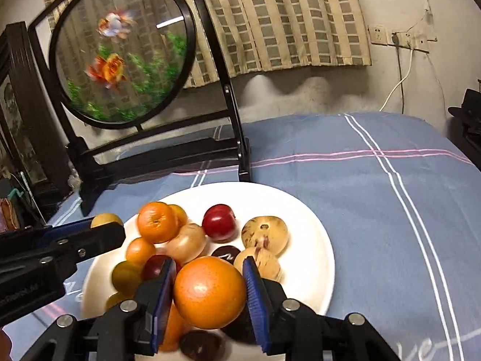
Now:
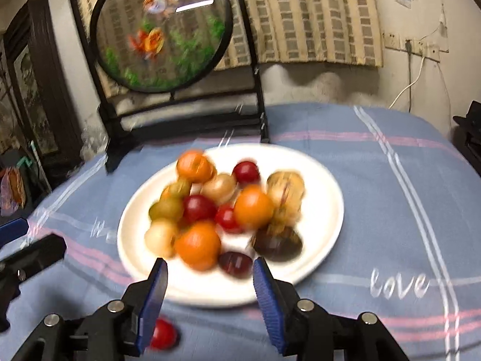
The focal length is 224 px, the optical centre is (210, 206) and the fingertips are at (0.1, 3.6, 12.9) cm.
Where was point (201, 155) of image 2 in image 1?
[165, 204]
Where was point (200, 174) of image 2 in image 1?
[163, 231]
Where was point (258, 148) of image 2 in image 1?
[234, 185]
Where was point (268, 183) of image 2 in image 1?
[243, 238]
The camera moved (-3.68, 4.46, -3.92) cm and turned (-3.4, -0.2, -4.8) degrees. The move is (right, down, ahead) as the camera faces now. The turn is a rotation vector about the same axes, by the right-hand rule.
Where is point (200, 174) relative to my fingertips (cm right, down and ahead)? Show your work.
Match in image 1: (163, 231)
Lens distortion: small
Without the rotation = (163, 231) rotated by (3.4, 0.2, 4.8) degrees = (163, 214)
Disparity in y = 214 - 174 = 40 px
Pixels from centre = 214 - 206 = 8 px
Depth = (focal length * move down - pixels from centre * move ahead) / disparity = (224 * 4.46 - 8 * (-3.92)) / 40 = (999.04 - (-31.36)) / 40 = 1030.4 / 40 = 25.8 cm
Right of the camera = (x - centre x) * depth / focal length = (200 - 210) * 25.8 / 224 = -1.2 cm
Down from the camera = (y - centre y) * depth / focal length = (174 - 206) * 25.8 / 224 = -3.7 cm
From the fingertips = (right, down, depth) - fingertips = (-1.2, -3.7, 25.8) - (0.1, 3.6, 12.9) = (-1.3, -7.3, 12.9) cm
Would the fingertips close on that exact spot? no
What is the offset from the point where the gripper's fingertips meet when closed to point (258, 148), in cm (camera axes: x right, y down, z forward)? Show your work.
Match in image 1: (234, 185)
Lens distortion: too large to triangulate
Depth by eye ~ 32.1 cm
Right of the camera ~ 7.1 cm
Down from the camera ~ -8.7 cm
From the fingertips = (right, down, depth) - fingertips = (7.1, -8.7, 32.1) - (0.1, 3.6, 12.9) = (7.0, -12.3, 19.2) cm
Would the fingertips close on that exact spot? no
